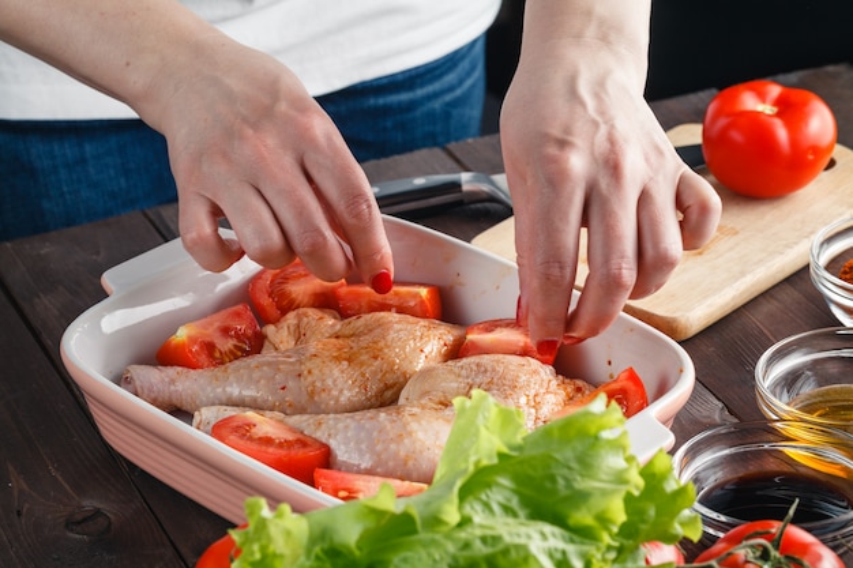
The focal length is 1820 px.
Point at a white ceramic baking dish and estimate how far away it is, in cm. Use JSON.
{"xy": [198, 294], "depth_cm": 96.1}
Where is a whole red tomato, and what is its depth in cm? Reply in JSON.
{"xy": [767, 138], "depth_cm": 108.5}
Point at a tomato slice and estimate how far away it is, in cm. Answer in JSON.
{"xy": [273, 444], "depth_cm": 82.5}
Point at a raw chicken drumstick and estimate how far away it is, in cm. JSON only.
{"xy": [424, 413], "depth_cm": 82.8}
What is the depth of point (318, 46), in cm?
120.7
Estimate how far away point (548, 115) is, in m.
0.853
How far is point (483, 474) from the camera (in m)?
0.671
